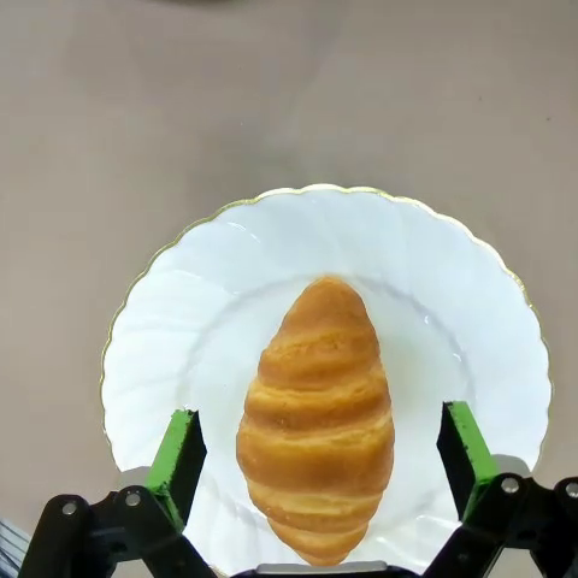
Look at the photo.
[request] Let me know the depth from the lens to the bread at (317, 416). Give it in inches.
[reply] 6.5 in.
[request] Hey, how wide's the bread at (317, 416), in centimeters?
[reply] 6.5 cm.
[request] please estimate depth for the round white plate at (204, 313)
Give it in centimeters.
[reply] 19.3 cm.
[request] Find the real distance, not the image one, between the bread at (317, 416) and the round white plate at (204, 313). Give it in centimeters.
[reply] 7.0 cm.
